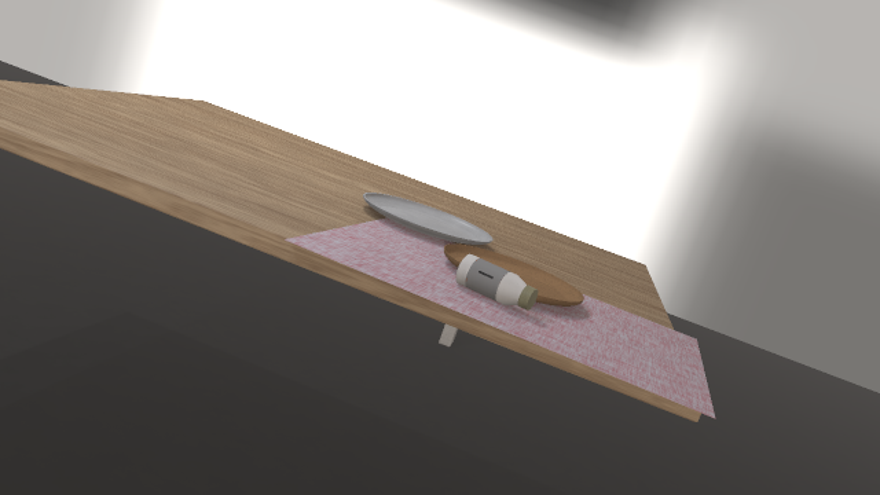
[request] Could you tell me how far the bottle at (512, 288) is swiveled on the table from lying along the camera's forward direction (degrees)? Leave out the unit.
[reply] 65
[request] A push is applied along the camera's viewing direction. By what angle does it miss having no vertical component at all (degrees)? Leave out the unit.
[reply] 11
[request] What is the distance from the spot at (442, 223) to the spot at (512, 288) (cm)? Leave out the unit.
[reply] 46.8
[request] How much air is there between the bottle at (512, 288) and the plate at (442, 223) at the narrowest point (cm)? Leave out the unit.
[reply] 20.7
